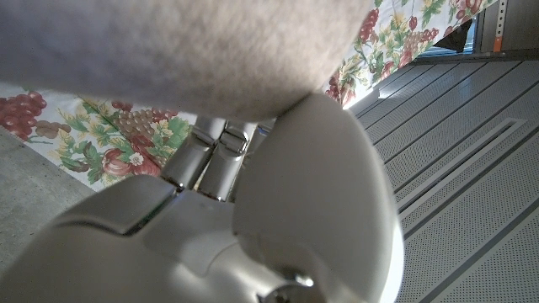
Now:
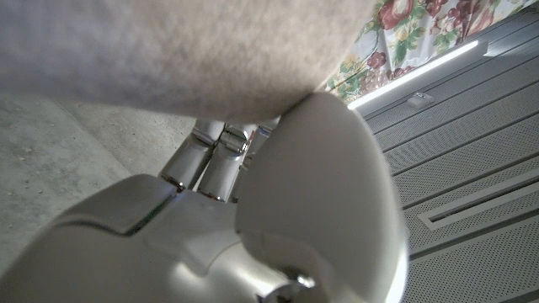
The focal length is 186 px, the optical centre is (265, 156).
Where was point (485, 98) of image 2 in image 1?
[383, 130]
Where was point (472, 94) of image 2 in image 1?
[375, 128]
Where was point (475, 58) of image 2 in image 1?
[373, 99]
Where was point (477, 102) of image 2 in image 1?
[379, 134]
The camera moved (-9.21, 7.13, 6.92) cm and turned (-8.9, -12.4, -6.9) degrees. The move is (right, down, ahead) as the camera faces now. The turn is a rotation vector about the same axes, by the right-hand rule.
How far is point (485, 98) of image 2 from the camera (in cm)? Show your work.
Match in image 1: (383, 130)
Lens distortion: small
Corrected for the turn = (383, 130) rotated by (8.9, 12.4, 6.9) degrees = (460, 112)
Parallax in x = 460 − 485 = -25 px
Pixels from centre = 460 − 265 = 195 px
Depth = (focal length × move right − pixels from centre × move ahead) ÷ parallax = (186 × (-9.21) − 195 × 6.92) ÷ (-25) = (-1713.06 − 1349.4) ÷ (-25) = -3062.46 ÷ (-25) = 122.5 cm
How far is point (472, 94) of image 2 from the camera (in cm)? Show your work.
Match in image 1: (375, 128)
Lens distortion: small
Corrected for the turn = (375, 128) rotated by (8.9, 12.4, 6.9) degrees = (449, 109)
Parallax in x = 449 − 472 = -23 px
Pixels from centre = 449 − 265 = 184 px
Depth = (focal length × move right − pixels from centre × move ahead) ÷ parallax = (186 × (-9.21) − 184 × 6.92) ÷ (-23) = (-1713.06 − 1273.28) ÷ (-23) = -2986.34 ÷ (-23) = 129.8 cm
